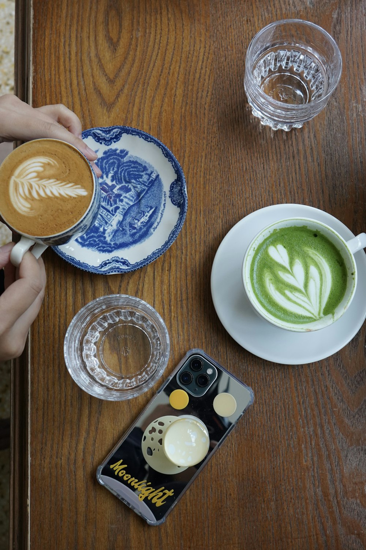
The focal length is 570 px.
Can I get the width of the smartphone at (157, 432)? Give it in mm.
83mm
The green matcha drink at (298, 274): how wide? Give it in mm.
86mm
Sanity check: how long is the smartphone at (157, 432) really? Give it in mm.
147mm
Roughly how long would you say the blue willow pattern plate at (130, 203) is? Give it in mm.
129mm
Hey, how wide's the glass of water at (290, 73)? Give it in mm.
88mm
What's the camera's distance to the green matcha drink at (298, 274)? Give it in mm.
486mm
